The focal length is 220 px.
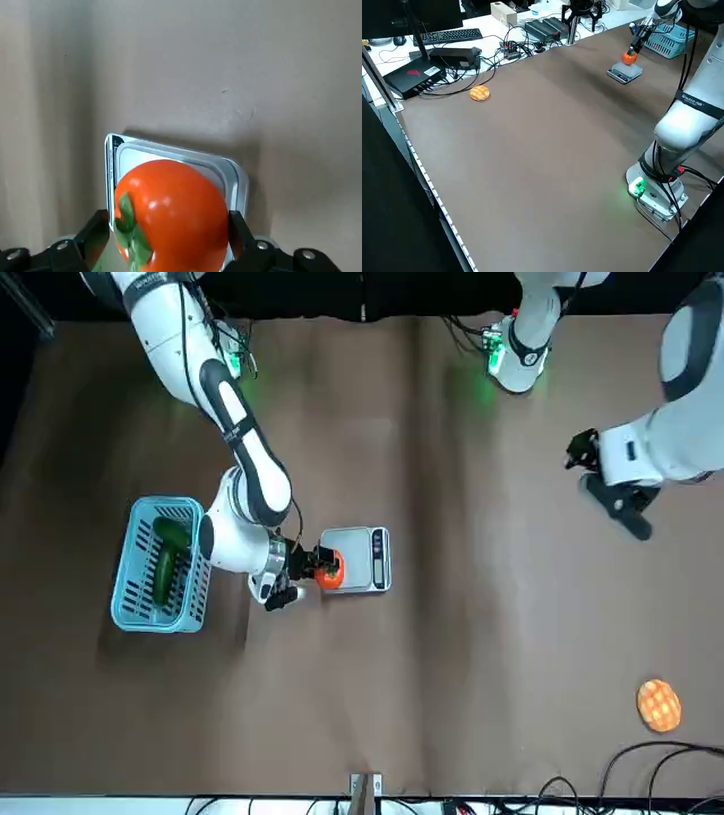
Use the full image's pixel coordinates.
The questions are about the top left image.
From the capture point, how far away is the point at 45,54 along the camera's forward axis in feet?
1.40

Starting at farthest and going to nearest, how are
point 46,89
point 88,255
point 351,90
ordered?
point 46,89 → point 351,90 → point 88,255

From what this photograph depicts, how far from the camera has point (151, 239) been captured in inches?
4.72

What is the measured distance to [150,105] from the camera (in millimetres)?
259

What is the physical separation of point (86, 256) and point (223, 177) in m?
0.10

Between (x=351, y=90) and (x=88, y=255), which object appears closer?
(x=88, y=255)

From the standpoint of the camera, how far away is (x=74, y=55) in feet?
1.17

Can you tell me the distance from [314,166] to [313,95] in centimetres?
5.1

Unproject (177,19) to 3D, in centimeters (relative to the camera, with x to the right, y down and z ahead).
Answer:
(-0.4, -11.7, 21.9)

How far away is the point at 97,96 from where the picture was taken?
329 millimetres

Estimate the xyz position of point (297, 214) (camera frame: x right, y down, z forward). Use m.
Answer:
(0.091, 0.061, 0.171)

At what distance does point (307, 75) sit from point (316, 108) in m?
0.02

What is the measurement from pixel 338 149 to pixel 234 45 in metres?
0.11

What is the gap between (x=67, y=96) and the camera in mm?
391

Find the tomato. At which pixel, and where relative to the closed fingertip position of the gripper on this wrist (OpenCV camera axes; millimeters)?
[170, 213], offset (2, -13, -36)

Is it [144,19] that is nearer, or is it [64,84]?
[144,19]

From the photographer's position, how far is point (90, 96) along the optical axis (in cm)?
34.1

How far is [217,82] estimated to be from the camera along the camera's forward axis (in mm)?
200
